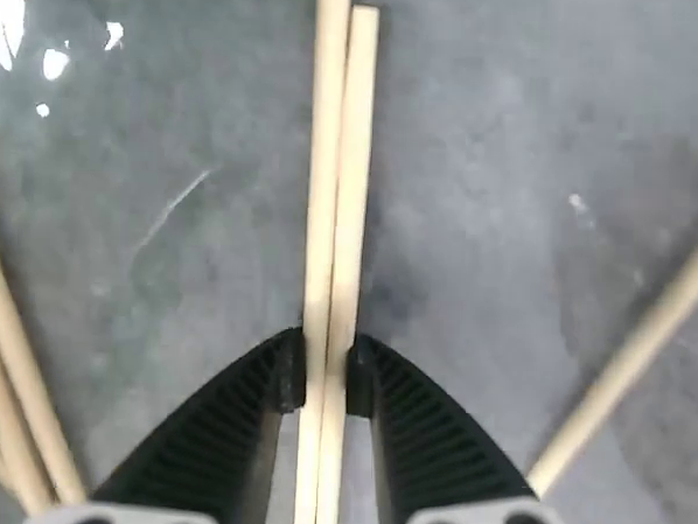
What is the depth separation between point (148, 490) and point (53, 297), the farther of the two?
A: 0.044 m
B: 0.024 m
A
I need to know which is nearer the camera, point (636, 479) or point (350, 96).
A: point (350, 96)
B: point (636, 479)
A
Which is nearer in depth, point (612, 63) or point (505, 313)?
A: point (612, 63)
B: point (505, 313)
A
